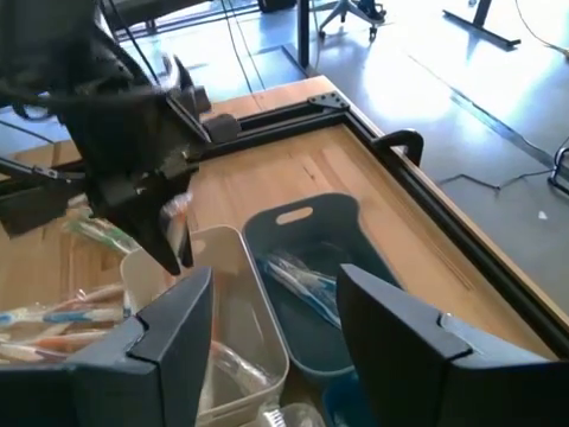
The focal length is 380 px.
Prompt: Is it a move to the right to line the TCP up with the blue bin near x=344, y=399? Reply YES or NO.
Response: YES.

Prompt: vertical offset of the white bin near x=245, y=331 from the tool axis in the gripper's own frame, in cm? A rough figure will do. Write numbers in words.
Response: Down by twenty-two centimetres.

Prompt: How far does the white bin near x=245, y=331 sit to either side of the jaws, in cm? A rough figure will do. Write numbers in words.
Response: Left by one centimetre.

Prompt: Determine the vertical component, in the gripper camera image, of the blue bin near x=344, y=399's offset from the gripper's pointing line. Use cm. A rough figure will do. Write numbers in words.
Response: Down by twenty-two centimetres.

